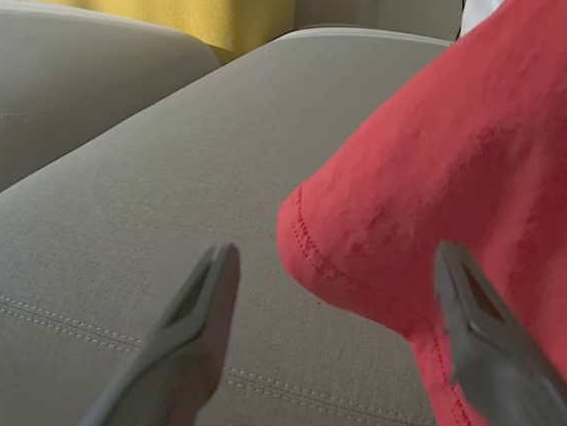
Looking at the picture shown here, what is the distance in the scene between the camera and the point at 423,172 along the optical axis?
0.463 feet

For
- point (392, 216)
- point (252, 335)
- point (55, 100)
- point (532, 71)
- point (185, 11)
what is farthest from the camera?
point (185, 11)

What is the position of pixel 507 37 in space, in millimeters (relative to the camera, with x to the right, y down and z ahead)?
(61, -48, 127)

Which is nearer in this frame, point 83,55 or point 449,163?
point 449,163

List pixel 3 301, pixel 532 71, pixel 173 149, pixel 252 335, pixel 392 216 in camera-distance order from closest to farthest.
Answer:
pixel 532 71
pixel 392 216
pixel 252 335
pixel 3 301
pixel 173 149

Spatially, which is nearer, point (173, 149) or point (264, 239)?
point (264, 239)

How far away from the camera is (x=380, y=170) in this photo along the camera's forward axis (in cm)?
14.9

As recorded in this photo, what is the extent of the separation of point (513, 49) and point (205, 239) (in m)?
0.35

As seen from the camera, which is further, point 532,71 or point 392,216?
point 392,216

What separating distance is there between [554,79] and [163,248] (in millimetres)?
364

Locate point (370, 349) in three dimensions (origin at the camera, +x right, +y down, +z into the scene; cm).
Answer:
(6.3, 9.9, 35.9)

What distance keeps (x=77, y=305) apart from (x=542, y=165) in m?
0.38

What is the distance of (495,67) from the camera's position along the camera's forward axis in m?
0.13

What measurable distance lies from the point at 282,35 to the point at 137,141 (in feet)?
2.06

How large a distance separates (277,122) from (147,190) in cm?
20.6

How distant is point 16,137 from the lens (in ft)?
2.38

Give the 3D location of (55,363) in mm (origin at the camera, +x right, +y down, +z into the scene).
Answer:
(-173, 115, 406)

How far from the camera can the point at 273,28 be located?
3.802ft

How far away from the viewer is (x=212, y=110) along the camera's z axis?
0.67m

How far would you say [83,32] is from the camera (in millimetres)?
927

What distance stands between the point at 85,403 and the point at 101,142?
301 mm

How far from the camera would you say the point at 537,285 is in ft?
0.44

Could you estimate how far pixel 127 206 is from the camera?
48.1 cm
